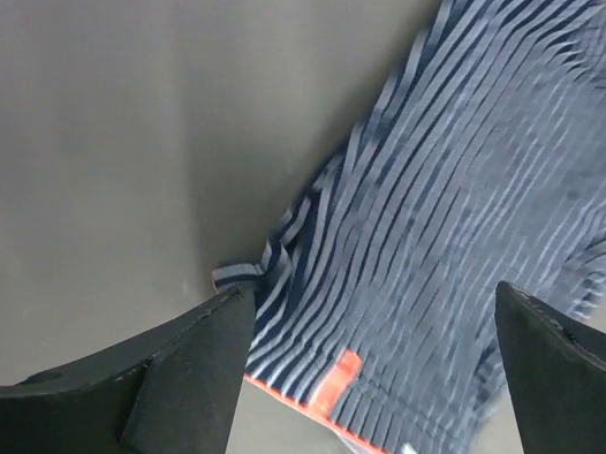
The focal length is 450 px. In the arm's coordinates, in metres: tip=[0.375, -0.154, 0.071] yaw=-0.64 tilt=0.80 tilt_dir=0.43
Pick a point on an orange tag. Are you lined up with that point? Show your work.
Orange tag: at (342, 373)
Where the gripper would land, going straight down: (326, 263)
Offset right in the picture ≈ 0.005 m
Offset up in the picture ≈ -0.050 m
Picture right, in the arm's axes = (cos(yaw), sin(yaw)) = (cos(-0.64), sin(-0.64)) = (0.802, -0.597)
Picture up, in the arm's axes = (-sin(yaw), cos(yaw)) = (0.597, 0.802)
Move = offset right × picture right + offset up × picture up = 0.005 × (0.802, -0.597) + (-0.050) × (0.597, 0.802) = (-0.026, -0.043) m
Target = tip + move = (0.375, -0.154) + (-0.026, -0.043) = (0.349, -0.197) m
Distance to move = √((-0.026)² + (-0.043)²) = 0.050 m
Lined up (within 0.02 m)? 0.050 ≥ 0.02, so no
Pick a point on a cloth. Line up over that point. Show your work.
Cloth: at (521, 154)
Where the gripper would land, going straight down: (326, 263)
Offset right in the picture ≈ 0.102 m
Offset up in the picture ≈ 0.044 m
Picture right, in the arm's axes = (cos(yaw), sin(yaw)) = (cos(-0.64), sin(-0.64)) = (0.802, -0.597)
Picture up, in the arm's axes = (-sin(yaw), cos(yaw)) = (0.597, 0.802)
Move = offset right × picture right + offset up × picture up = 0.102 × (0.802, -0.597) + 0.044 × (0.597, 0.802) = (0.108, -0.026) m
Target = tip + move = (0.375, -0.154) + (0.108, -0.026) = (0.483, -0.180) m
Distance to move = √(0.108² + (-0.026)²) = 0.111 m
Lined up before the move (within 0.02 m)? 0.111 ≥ 0.02, so no
